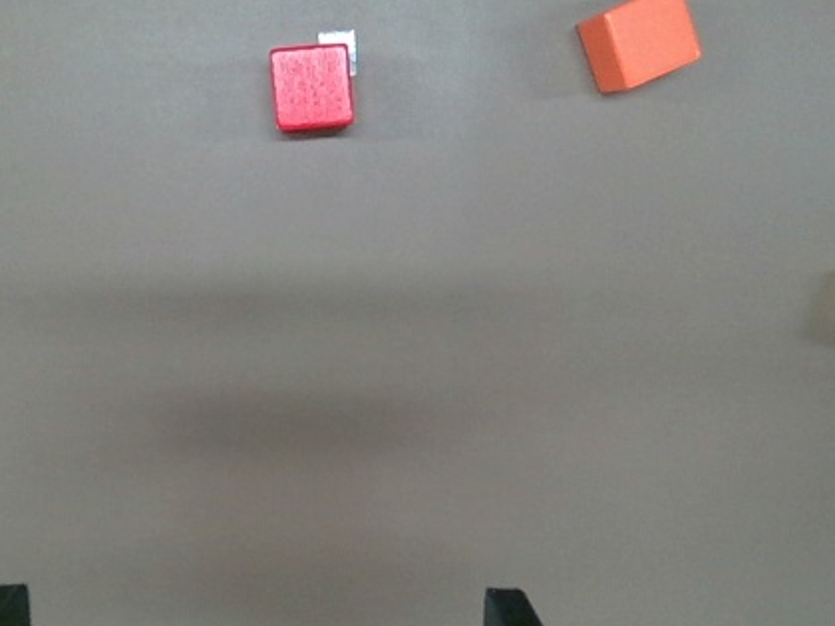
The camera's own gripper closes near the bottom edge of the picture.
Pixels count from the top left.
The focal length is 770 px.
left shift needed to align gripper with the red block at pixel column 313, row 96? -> no
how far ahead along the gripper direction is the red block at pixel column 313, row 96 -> Roughly 33.4 cm.
